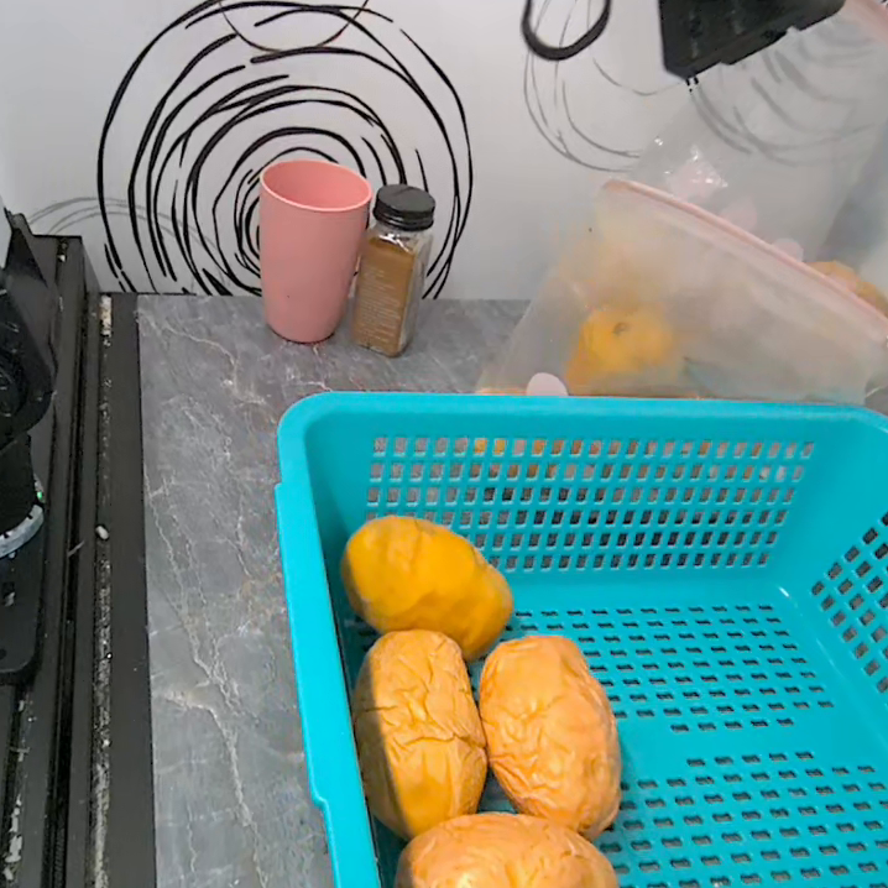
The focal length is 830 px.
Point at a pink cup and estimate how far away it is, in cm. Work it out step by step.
Position in the image: (315, 197)
Edges: (260, 240), (356, 262)
Size in the image = √((356 − 260)² + (262 − 240)²) = 98 px
Physical size ≈ 6.9 cm
Depth = focal length × physical size ÷ size in the image = 830 × 6.9 ÷ 98 = 58.4 cm
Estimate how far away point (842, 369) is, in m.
0.454
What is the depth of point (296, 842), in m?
0.358
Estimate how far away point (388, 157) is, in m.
0.692
